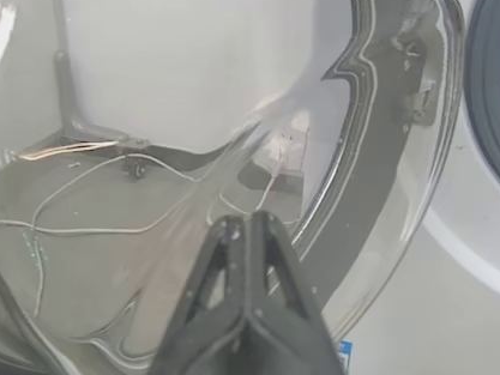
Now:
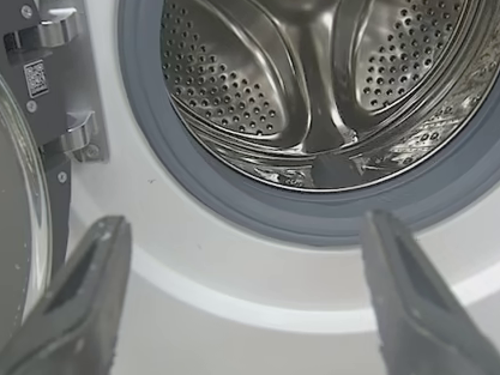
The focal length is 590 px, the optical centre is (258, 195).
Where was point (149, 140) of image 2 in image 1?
[471, 114]
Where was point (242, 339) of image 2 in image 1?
out of view
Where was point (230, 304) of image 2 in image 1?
[499, 278]
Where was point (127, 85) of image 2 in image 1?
[470, 58]
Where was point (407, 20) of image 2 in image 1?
out of view
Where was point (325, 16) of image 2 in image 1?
out of view
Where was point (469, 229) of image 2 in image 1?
out of view
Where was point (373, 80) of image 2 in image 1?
out of view
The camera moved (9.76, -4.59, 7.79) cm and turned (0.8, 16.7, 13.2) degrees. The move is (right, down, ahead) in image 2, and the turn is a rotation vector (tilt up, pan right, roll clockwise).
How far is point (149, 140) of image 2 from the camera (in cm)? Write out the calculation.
In image 1: (471, 114)
Lens distortion: small
With the camera's turn undone = (471, 114) rotated by (-0.8, -16.7, -13.2) degrees = (270, 102)
Parallax in x = 270 - 149 = 121 px
Pixels from centre = 270 - 258 = 12 px
Depth = (focal length × move right - pixels from centre × move ahead) / parallax = (590 × 9.76 - 12 × 7.79) / 121 = (5758.4 - 93.48) / 121 = 5664.92 / 121 = 46.8 cm
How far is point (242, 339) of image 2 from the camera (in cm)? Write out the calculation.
In image 1: out of view, so can't triangulate
Depth ≈ 53.1 cm
